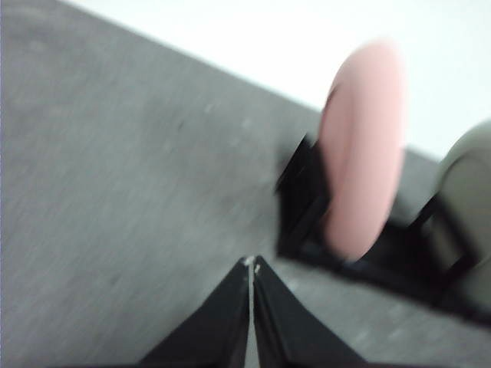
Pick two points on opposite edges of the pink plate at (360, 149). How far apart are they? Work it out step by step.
True size ≈ 18.9 cm
Opposite edges: (355, 260), (366, 43)
Apparent size = √((366 - 355)² + (260 - 43)²) = 217 px
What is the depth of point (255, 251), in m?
0.339
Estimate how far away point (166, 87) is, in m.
0.545
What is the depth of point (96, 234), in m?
0.278
